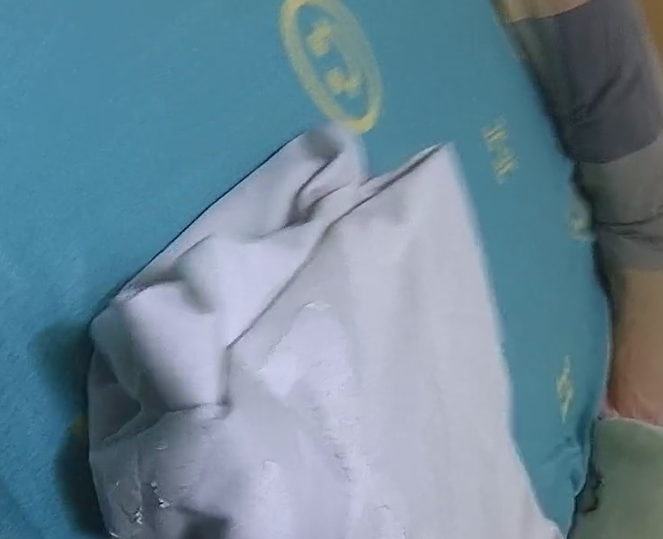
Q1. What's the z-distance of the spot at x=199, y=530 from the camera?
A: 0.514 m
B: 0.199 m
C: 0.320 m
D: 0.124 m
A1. D

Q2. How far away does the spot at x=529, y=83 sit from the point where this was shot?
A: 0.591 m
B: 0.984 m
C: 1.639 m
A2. A

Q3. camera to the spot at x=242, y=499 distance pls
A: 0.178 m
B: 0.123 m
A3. B

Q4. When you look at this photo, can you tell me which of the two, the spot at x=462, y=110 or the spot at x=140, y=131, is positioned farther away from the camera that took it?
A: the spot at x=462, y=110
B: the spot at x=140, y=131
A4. A

